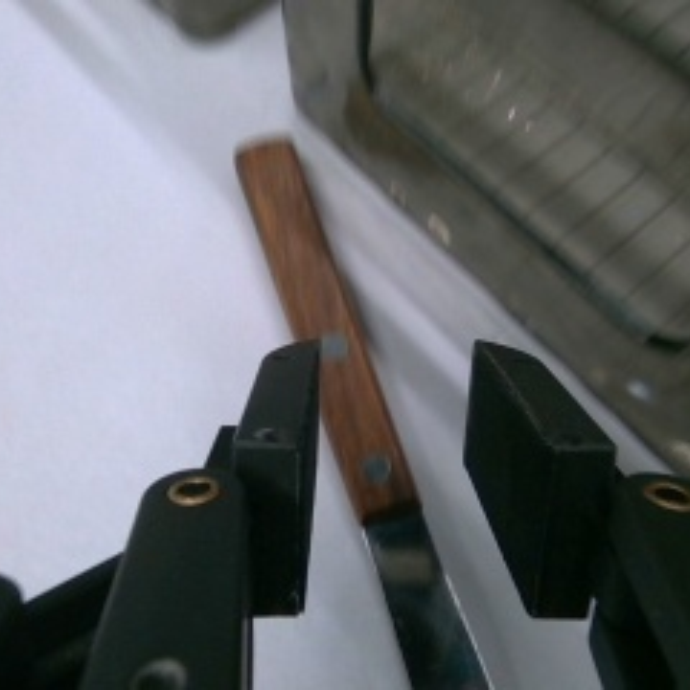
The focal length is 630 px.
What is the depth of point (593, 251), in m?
0.15
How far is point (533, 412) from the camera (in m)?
0.08
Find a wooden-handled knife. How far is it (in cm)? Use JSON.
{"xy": [432, 633], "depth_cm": 10.5}
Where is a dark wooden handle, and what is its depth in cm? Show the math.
Location: (314, 294)
Endpoints: (297, 338), (357, 318)
Span in pixels = sqrt((357 - 297)^2 + (338 - 318)^2) = 63 px
Physical span: about 1.3 cm
Depth = focal length * physical span / span in pixels = 630 * 1.3 / 63 = 13.0 cm
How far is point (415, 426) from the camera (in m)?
0.13
